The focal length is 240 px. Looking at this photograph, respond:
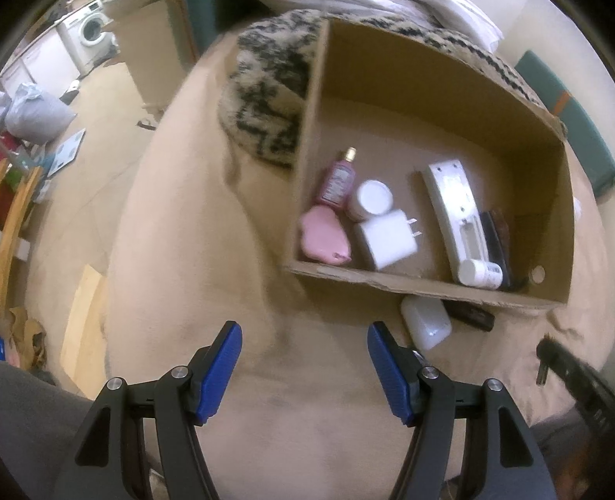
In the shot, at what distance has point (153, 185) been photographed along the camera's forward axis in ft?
0.704

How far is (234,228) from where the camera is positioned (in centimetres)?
20.1

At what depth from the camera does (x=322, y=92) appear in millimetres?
210

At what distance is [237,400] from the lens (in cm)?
16.0

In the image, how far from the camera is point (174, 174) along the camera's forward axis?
218 millimetres

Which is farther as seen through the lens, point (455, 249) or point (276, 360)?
point (455, 249)

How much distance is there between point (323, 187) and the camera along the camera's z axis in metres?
0.204

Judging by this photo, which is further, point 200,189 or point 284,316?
point 200,189

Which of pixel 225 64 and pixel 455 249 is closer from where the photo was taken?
pixel 455 249

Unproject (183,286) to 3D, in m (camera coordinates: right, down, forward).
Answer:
(-0.106, 0.030, 0.184)

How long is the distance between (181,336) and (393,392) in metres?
0.169

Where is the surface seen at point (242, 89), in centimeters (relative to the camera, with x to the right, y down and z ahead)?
(-6.3, -16.0, 19.4)

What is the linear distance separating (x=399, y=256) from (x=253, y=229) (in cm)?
12.7

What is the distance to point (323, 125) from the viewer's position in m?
0.217

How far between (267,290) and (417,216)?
15.7 cm

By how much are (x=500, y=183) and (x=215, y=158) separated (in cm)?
34.1

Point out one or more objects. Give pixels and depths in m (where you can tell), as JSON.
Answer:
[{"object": "white case", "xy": [426, 321], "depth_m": 0.177}, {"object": "washing machine", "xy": [93, 27]}]

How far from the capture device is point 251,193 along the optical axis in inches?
8.52
